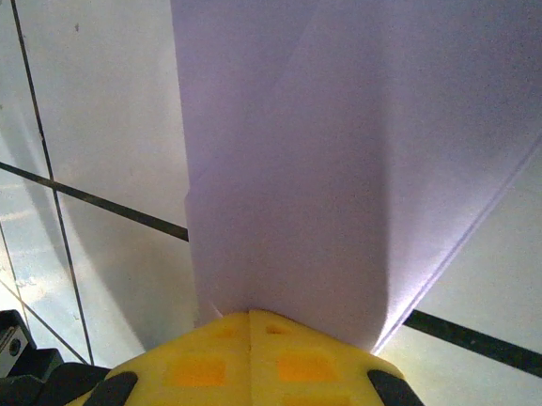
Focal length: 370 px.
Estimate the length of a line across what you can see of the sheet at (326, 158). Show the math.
True size ~ 6.7 cm
Endpoints: (187, 158), (525, 158)
Apparent size = 525 - 187 = 338 px
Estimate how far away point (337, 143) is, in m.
0.065
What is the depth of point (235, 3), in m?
0.071
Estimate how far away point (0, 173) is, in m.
0.202
